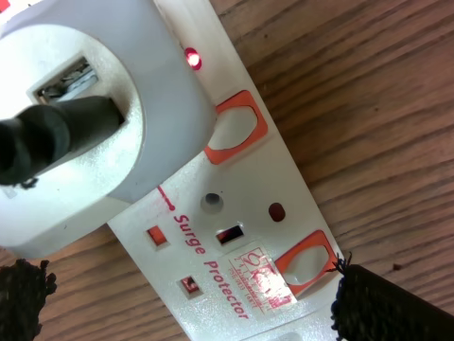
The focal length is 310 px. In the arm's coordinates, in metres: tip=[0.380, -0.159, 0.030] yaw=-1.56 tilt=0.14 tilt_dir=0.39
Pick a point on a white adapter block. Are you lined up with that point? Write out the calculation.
White adapter block: pixel (106, 71)
Where the gripper would land: (194, 260)
Gap right in the image: about -0.015 m
Gap up in the image: about 0.061 m
Image right, in the arm's axes = (cos(yaw), sin(yaw)) = (cos(-1.56), sin(-1.56)) = (0.011, -1.000)
Image up, in the arm's axes = (-sin(yaw), cos(yaw)) = (1.000, 0.011)
Move = gap right * image right + gap up * image up = -0.015 * (0.011, -1.000) + 0.061 * (1.000, 0.011) = (0.061, 0.016) m
Target = tip + move = (0.380, -0.159) + (0.061, 0.016) = (0.441, -0.143) m
Length of the move = sqrt(0.061^2 + 0.016^2) = 0.063 m
Lined up (within 0.02 m)? 0.063 >= 0.02, so no
